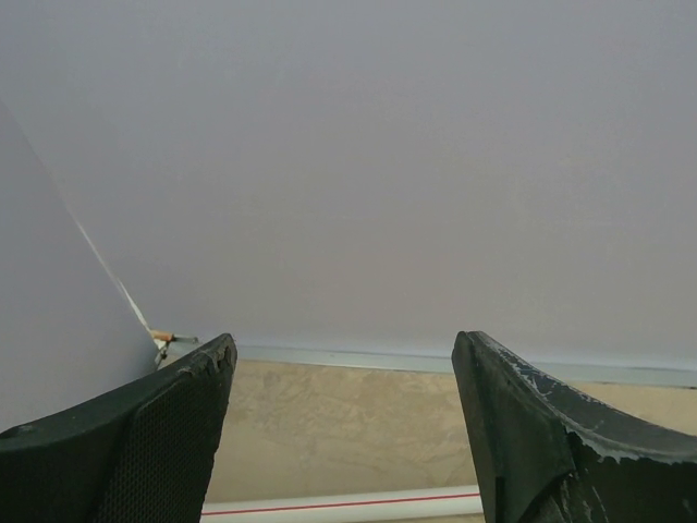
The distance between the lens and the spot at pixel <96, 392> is 22.1 inches.
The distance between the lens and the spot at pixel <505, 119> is 14.0 inches.
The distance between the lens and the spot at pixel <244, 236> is 19.6 inches.
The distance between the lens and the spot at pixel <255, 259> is 20.5 inches.
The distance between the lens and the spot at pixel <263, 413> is 21.9 inches.
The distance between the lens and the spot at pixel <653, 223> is 15.7 inches.
